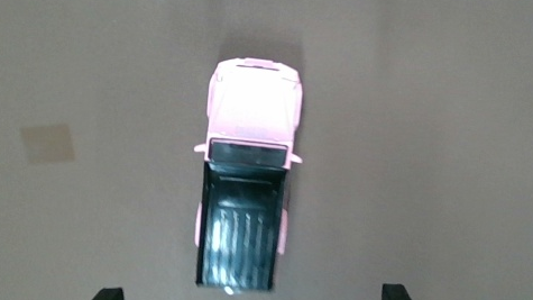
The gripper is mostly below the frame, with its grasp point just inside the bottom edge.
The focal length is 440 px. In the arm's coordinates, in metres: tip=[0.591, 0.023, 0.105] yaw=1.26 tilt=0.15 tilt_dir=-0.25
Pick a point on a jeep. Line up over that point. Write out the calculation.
Jeep: at (247, 184)
Spot straight below the gripper: (262, 220)
Offset right in the picture ≈ -0.007 m
Offset up in the picture ≈ 0.019 m
Picture right, in the arm's axes = (cos(yaw), sin(yaw)) = (cos(1.26), sin(1.26)) = (0.306, 0.952)
Picture up, in the arm's axes = (-sin(yaw), cos(yaw)) = (-0.952, 0.306)
Move = offset right × picture right + offset up × picture up = -0.007 × (0.306, 0.952) + 0.019 × (-0.952, 0.306) = (-0.020, -0.001) m
Target = tip + move = (0.591, 0.023) + (-0.020, -0.001) = (0.571, 0.022) m
Distance to move = √((-0.020)² + (-0.001)²) = 0.02002 m
Lined up before the move (within 0.02 m)? 0.02002 ≥ 0.02, so no
